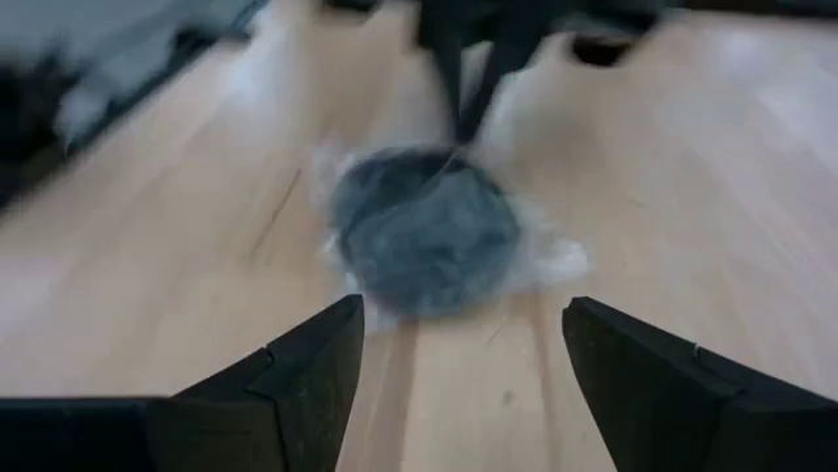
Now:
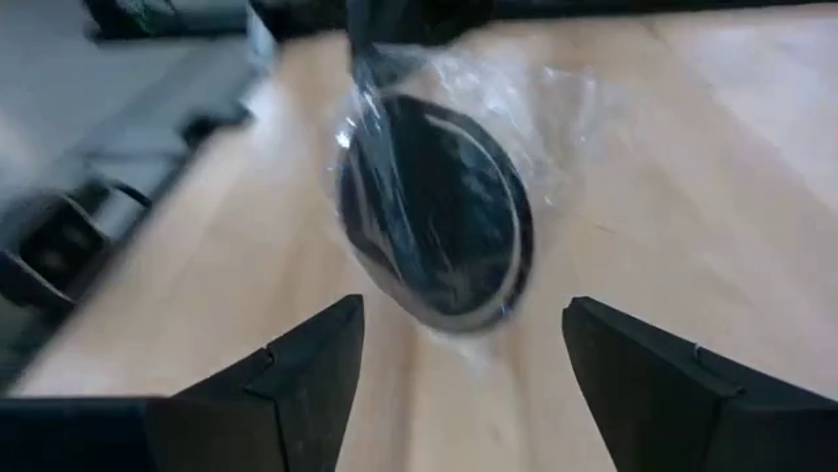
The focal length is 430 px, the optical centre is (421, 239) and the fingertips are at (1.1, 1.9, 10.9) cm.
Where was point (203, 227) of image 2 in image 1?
[176, 148]
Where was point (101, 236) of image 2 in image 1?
[56, 132]
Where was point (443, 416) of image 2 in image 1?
[446, 380]
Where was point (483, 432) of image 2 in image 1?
[493, 398]
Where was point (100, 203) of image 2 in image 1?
[65, 91]
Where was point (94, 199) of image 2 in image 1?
[61, 86]
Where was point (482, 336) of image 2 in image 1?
[494, 299]
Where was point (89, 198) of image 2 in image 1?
[55, 83]
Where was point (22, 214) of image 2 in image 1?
out of view
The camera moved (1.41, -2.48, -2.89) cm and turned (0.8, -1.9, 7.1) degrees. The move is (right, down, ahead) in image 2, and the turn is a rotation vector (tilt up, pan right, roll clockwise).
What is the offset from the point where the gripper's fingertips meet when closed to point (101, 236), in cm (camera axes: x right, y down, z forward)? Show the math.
Match in image 1: (56, 132)
Lens distortion: small
With the camera's turn undone = (56, 132) rotated by (-0.8, 1.9, -7.1) degrees = (71, 185)
Parallax in y = 185 - 236 = -51 px
Pixels from centre = 185 - 239 = -54 px
Depth = (focal length * move down - pixels from centre * move ahead) / parallax = (430 * (-2.48) - (-54) * (-2.89)) / (-51) = (-1066.4 - 156.06) / (-51) = -1222.46 / (-51) = 24.0 cm
Right of the camera: about -18.1 cm
Down from the camera: about -0.2 cm
Offset = (right, down, depth) - fingertips = (-18.1, -0.2, 24.0) - (1.1, 1.9, 10.9) = (-19.2, -2.1, 13.1) cm
Between the fingers? no
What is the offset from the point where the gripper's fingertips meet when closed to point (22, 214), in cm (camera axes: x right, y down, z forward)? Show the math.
Match in image 1: out of view, so can't triangulate
Depth by eye: about 20.3 cm
Right of the camera: about -19.1 cm
Down from the camera: about -1.2 cm
Offset = (right, down, depth) - fingertips = (-19.1, -1.2, 20.3) - (1.1, 1.9, 10.9) = (-20.2, -3.1, 9.4) cm
Between the fingers? no
